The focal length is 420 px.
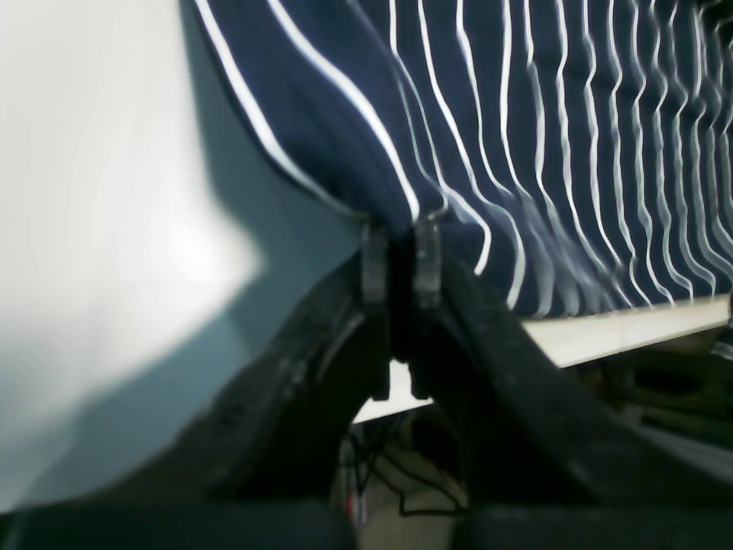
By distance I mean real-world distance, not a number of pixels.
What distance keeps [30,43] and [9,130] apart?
0.090ft

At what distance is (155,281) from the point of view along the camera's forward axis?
0.147 m

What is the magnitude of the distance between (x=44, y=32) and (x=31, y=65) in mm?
11

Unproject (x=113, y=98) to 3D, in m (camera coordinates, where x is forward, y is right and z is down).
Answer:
(0.141, -0.081, -0.057)

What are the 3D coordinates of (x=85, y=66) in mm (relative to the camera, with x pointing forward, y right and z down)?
(138, -88, -66)

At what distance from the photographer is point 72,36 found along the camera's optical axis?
13.7 centimetres

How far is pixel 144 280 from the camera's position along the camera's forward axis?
0.145 meters

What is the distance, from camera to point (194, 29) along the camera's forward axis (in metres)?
0.150

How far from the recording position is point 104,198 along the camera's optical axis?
141 millimetres

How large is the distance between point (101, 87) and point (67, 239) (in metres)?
0.050

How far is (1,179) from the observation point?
5.11 inches

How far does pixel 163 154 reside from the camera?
0.147 m

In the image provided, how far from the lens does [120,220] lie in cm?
14.3

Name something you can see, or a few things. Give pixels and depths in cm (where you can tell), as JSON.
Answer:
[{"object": "t-shirt", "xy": [557, 153]}, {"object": "table", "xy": [24, 192], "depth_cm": 13.2}]
